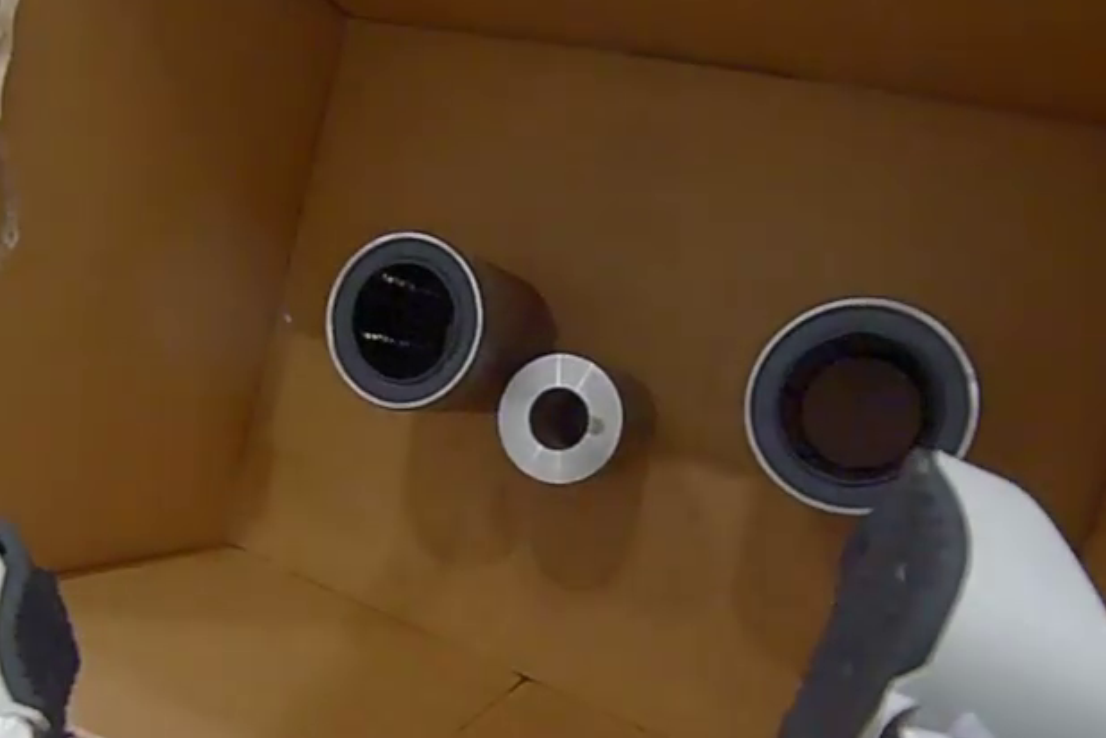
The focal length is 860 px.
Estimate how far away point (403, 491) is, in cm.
32.6
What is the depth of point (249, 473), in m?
0.35
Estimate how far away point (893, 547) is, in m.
0.10
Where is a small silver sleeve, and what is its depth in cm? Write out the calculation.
Pixel: (564, 418)
Opposite edges: (514, 373), (607, 465)
Size in the image = sqrt((607 - 514)**2 + (465 - 373)**2) = 131 px
Real size ~ 3.8 cm
Depth = focal length * real size / size in the image = 860 * 3.8 / 131 = 24.9 cm
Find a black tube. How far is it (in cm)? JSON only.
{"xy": [407, 319], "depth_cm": 26.7}
